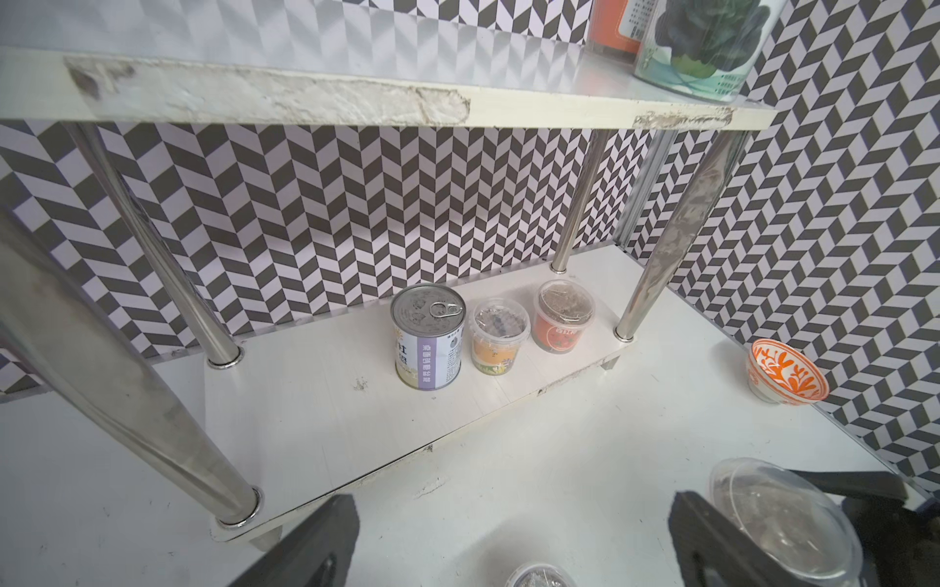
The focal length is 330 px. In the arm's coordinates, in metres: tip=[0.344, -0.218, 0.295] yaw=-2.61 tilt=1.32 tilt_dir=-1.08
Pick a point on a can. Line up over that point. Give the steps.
Can: at (429, 308)
Spot straight below the gripper: below the image
Offset right in the image ~ -0.050 m
Offset up in the image ~ 0.214 m
Image right, in the arm's axes = (cos(yaw), sin(yaw)) = (cos(-2.61), sin(-2.61)) = (-0.862, -0.507)
Image up, in the arm's axes = (-sin(yaw), cos(yaw)) = (0.507, -0.862)
Move = offset right * image right + offset up * image up = -0.050 * (-0.862, -0.507) + 0.214 * (0.507, -0.862) = (0.152, -0.159) m
Goal = tip + move = (0.344, -0.218) + (0.152, -0.159) = (0.496, -0.377) m
Length of the move = sqrt(0.152**2 + (-0.159)**2) = 0.220 m
Lined up before moving (within 0.02 m)? 0.220 >= 0.02, so no
